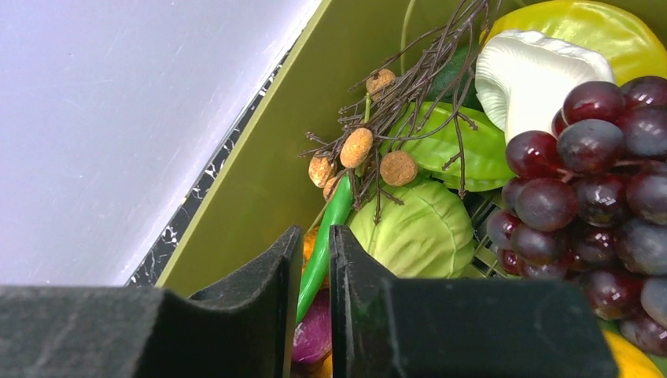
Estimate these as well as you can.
<question>Give me the range from the camera to the spot at pixel [62, 271]. Answer in inches.</question>
<answer>19.5 inches</answer>
<question>Could you estimate how far the spot at pixel [536, 248] is from the camera, in inches?</question>
<answer>5.5 inches</answer>
<question>Identify the one closer to the camera: the spot at pixel [647, 339] or the spot at pixel [109, 268].</question>
<answer>the spot at pixel [647, 339]</answer>
<question>Of the spot at pixel [93, 124] and the spot at pixel [550, 68], which sits deeper in the scene?</question>
<answer>the spot at pixel [93, 124]</answer>
<question>What depth would a depth sensor at the camera report for the spot at pixel [525, 186], in inches?</question>
<answer>5.4 inches</answer>
